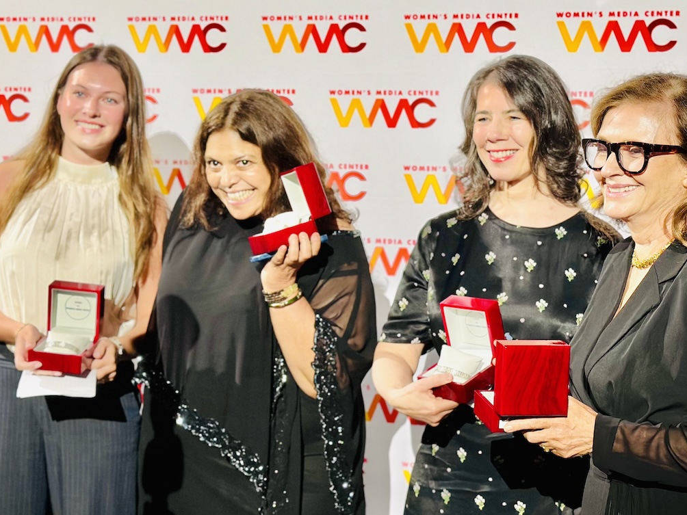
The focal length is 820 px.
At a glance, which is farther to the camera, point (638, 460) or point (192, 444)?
point (192, 444)

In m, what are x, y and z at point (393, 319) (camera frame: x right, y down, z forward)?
(0.15, 0.19, 2.55)

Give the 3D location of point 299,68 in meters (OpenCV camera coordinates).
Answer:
(-0.17, -0.73, 3.12)

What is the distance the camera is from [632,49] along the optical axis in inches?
112

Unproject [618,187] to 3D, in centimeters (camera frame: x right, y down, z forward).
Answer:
(63, -16, 188)

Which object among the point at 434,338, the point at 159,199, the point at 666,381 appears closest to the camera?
the point at 666,381

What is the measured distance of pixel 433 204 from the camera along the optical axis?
121 inches

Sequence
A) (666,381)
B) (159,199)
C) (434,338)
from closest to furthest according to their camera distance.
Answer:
1. (666,381)
2. (434,338)
3. (159,199)

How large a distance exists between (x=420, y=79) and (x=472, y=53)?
209 millimetres

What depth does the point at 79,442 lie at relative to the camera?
272 centimetres

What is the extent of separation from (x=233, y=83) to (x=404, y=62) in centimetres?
68

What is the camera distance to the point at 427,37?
2997 mm

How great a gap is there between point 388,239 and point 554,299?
91 centimetres

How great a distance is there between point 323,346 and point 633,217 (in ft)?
3.41

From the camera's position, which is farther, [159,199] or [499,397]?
[159,199]

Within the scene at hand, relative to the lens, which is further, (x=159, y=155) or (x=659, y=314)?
(x=159, y=155)

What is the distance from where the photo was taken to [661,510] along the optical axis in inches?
69.2

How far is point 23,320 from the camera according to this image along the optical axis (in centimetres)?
278

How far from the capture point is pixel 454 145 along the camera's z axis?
304cm

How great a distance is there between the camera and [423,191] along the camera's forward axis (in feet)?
10.0

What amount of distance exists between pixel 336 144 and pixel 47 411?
1.41m

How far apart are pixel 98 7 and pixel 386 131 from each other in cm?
128

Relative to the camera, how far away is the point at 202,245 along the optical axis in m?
2.70
